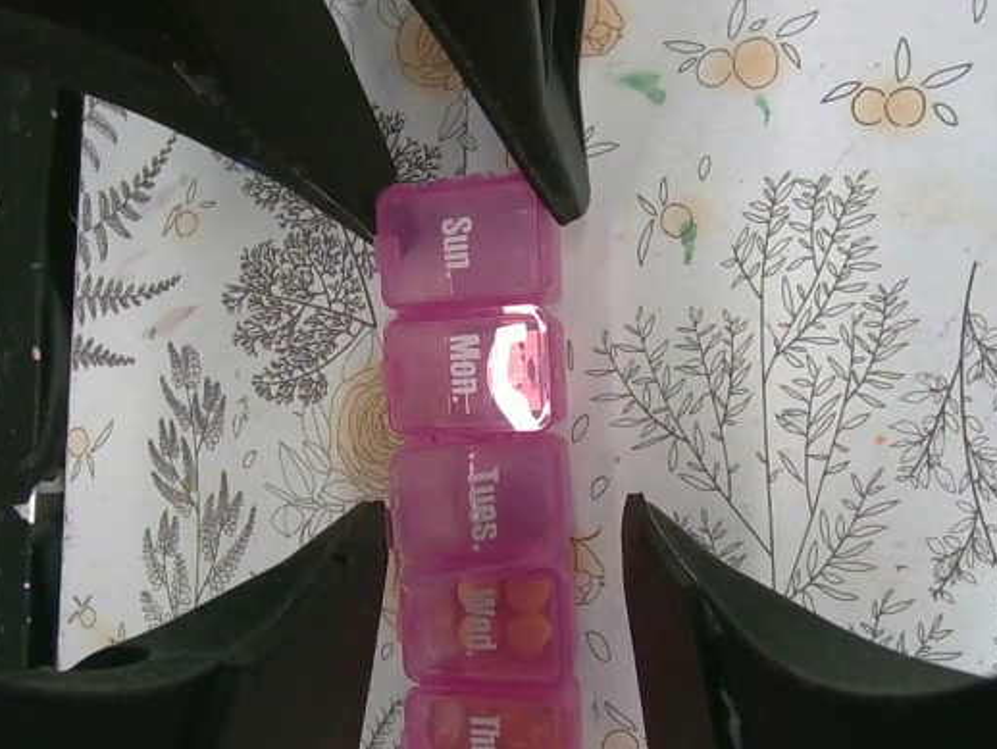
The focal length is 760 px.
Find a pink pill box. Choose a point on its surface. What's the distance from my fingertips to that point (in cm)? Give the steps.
Where the fingertips would meet: pixel (505, 519), depth ≈ 14.9 cm
Pink pill box: pixel (470, 239), depth ≈ 16.4 cm
Forward = object depth − fingertip depth = 16.4 − 14.9 = 1.5 cm
Right of the fingertips ≈ -0.8 cm
Down from the fingertips ≈ -5.9 cm
Straight-line distance = √(forward² + right² + down²) = √(1.5² + (-0.8)² + (-5.9)²) = 6.1 cm
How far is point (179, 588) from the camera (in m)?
0.21
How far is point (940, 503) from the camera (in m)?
0.17
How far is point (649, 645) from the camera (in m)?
0.12
